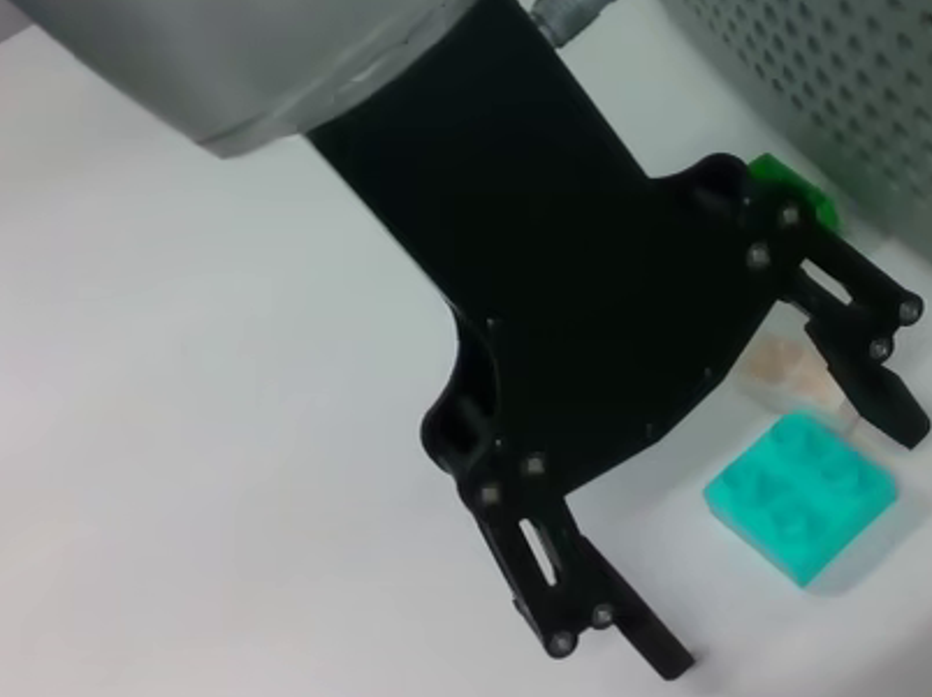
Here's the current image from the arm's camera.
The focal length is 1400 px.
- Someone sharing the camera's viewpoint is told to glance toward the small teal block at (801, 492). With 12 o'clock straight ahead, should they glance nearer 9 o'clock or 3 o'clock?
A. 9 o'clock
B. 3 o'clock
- B. 3 o'clock
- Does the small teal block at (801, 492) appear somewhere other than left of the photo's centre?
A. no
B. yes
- B. yes
